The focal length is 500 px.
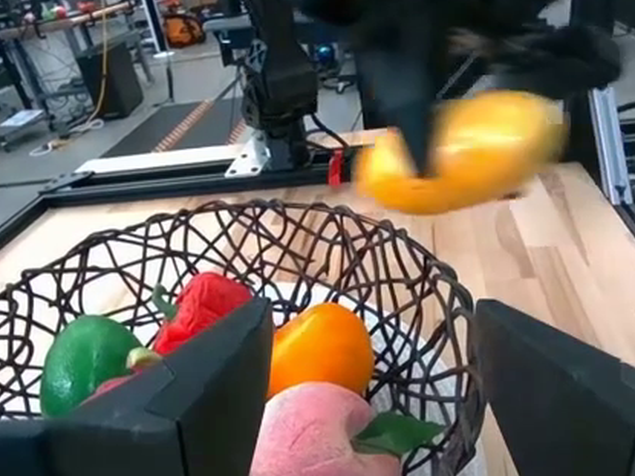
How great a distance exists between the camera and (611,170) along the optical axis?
1.768 feet

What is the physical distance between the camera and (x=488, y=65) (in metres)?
0.252

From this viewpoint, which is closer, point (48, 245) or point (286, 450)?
point (286, 450)

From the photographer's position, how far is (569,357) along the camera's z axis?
7.5 centimetres

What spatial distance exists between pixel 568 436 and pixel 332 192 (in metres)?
0.584

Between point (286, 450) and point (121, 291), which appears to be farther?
point (121, 291)

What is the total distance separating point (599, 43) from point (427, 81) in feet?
0.283

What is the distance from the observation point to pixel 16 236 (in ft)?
2.330

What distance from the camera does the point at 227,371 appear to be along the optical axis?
0.074 meters

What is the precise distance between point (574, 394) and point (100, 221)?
0.737 metres

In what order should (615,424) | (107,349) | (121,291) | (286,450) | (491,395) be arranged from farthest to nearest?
1. (121,291)
2. (107,349)
3. (286,450)
4. (491,395)
5. (615,424)

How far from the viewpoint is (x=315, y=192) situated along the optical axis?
65.6cm

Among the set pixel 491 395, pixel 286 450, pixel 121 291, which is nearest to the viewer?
pixel 491 395

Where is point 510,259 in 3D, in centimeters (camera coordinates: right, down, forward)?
(18.8, 2.1, 47.7)

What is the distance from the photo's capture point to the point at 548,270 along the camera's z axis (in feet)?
1.486

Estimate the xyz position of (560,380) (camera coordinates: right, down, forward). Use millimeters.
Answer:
(36, 21, 72)

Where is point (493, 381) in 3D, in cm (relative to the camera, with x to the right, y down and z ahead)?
(3.4, 2.8, 9.5)

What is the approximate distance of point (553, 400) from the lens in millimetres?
75

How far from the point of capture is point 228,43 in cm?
110.9

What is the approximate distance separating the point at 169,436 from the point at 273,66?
0.548 meters

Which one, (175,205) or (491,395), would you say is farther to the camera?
(175,205)

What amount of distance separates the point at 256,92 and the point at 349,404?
17.30 inches

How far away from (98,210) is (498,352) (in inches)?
29.78
